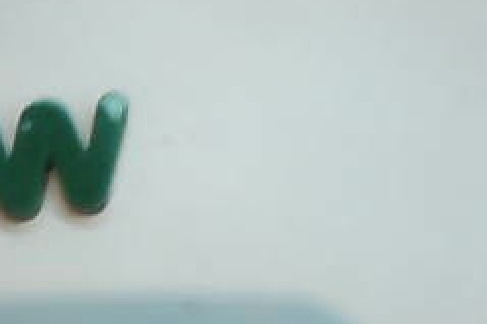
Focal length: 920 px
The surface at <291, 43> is 0.0 centimetres above the table.
